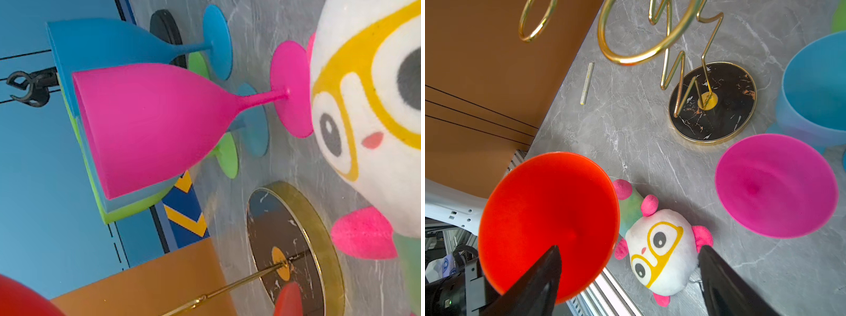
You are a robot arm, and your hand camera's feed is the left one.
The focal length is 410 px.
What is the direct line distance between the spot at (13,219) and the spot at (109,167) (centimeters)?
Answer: 52.1 cm.
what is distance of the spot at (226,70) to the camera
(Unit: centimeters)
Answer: 45.8 cm.
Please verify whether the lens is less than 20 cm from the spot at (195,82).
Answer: No.
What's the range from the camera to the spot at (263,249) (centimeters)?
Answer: 44.8 cm.
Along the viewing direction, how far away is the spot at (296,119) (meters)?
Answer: 0.347 m.
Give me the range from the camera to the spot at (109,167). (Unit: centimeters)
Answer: 26.4 cm.
